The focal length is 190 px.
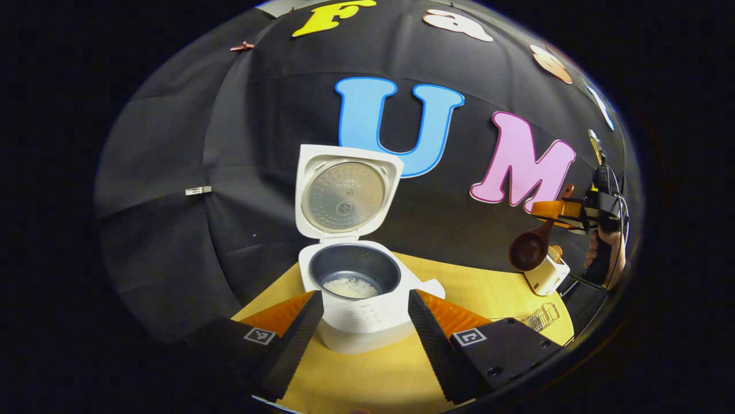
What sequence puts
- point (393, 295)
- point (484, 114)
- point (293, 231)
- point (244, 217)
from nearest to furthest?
point (393, 295) → point (484, 114) → point (244, 217) → point (293, 231)

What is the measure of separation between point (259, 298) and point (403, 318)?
38.5 cm

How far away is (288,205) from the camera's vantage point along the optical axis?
65.1 centimetres

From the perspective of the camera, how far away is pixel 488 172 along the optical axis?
1.385ft

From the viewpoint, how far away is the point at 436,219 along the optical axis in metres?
0.549

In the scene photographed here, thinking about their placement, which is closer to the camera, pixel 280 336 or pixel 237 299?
pixel 280 336

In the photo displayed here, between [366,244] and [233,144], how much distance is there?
61.6 centimetres

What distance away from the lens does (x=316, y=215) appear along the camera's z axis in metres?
0.417

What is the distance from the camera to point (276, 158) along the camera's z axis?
1.806 ft

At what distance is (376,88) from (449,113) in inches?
7.92

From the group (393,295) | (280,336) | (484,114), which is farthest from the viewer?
(484,114)

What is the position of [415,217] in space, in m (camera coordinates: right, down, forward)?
(0.151, 0.018, 0.564)

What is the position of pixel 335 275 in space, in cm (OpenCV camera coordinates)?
(-9.1, 19.8, 48.1)

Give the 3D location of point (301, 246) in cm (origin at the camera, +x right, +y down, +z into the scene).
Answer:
(-29.7, 17.2, 77.5)

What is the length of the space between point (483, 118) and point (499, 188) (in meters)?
0.234

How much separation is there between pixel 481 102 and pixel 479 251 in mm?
559

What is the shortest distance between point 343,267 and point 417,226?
27.5cm

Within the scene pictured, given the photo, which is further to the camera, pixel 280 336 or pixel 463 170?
pixel 463 170

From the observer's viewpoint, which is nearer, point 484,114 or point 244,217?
point 484,114

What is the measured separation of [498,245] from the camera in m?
0.541

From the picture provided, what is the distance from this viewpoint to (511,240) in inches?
20.30

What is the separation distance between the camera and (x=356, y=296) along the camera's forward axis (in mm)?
438

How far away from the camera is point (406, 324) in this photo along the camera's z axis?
237mm
